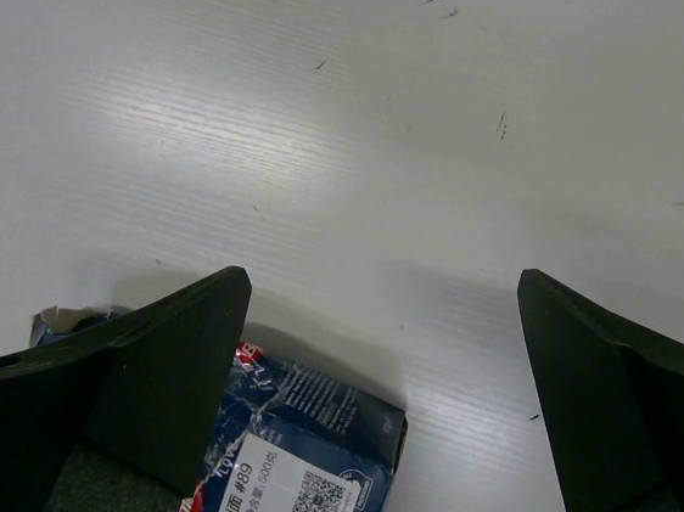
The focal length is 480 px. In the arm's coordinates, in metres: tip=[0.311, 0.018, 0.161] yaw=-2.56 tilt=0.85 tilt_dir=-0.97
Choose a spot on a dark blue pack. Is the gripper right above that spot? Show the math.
Dark blue pack: at (304, 442)
Going straight down, the gripper lands at: (399, 242)
Error right in the picture ≈ -0.044 m
Error up in the picture ≈ -0.094 m
Picture right, in the arm's axes = (cos(yaw), sin(yaw)) = (cos(-2.56), sin(-2.56)) = (-0.836, -0.549)
Picture up, in the arm's axes = (-sin(yaw), cos(yaw)) = (0.549, -0.836)
Move = error right · picture right + error up · picture up = -0.044 · (-0.836, -0.549) + (-0.094) · (0.549, -0.836) = (-0.015, 0.103) m
Target = tip + move = (0.311, 0.018) + (-0.015, 0.103) = (0.296, 0.121) m
Distance to move = √((-0.015)² + 0.103²) = 0.104 m
Lined up (within 0.02 m)? 0.104 ≥ 0.02, so no
